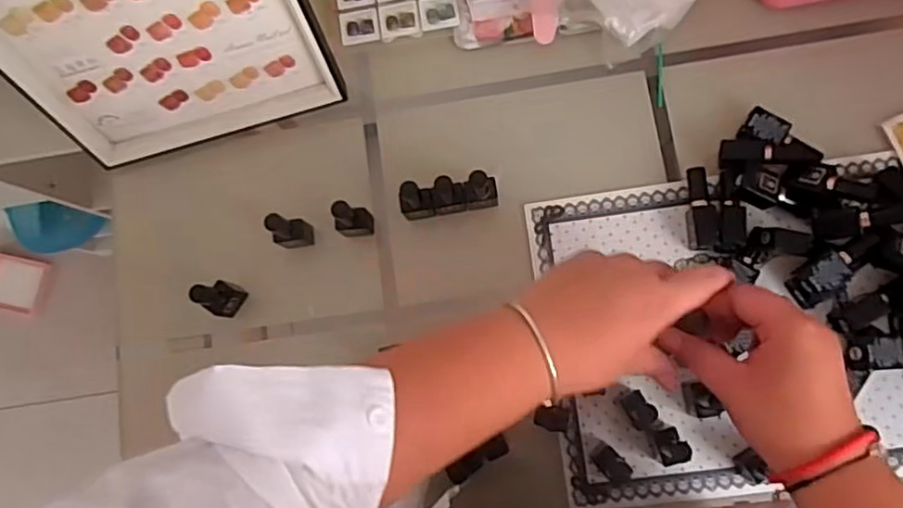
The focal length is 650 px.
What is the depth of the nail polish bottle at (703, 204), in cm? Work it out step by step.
Opposite edges: (700, 166), (705, 250)
Real span ≈ 8.2 cm
Span in pixels = sqrt((705 - 700)^2 + (250 - 166)^2) = 84 px
Distance = focal length * real span / span in pixels = 650 * 8.2 / 84 = 63.5 cm
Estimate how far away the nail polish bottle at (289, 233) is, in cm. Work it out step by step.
Opposite edges: (263, 225), (315, 236)
Real span ≈ 5.2 cm
Span in pixels = sqrt((315 - 263)^2 + (236 - 225)^2) = 53 px
Distance = focal length * real span / span in pixels = 650 * 5.2 / 53 = 63.8 cm
